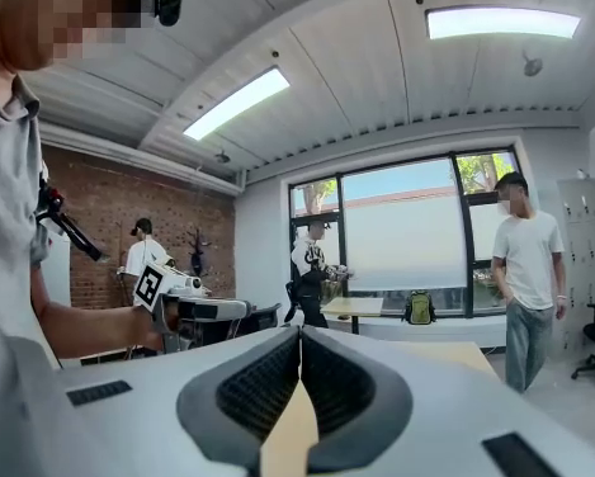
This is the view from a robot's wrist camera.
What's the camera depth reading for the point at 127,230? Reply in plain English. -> I'd say 6.8 ft.
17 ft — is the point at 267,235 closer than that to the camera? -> Yes.
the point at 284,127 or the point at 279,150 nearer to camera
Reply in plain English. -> I'd say the point at 284,127.
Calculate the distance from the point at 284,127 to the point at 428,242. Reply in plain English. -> Approximately 8.1 ft.
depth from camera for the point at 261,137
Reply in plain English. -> Depth: 8.1 ft.
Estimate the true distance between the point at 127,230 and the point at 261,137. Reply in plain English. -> approx 7.3 ft
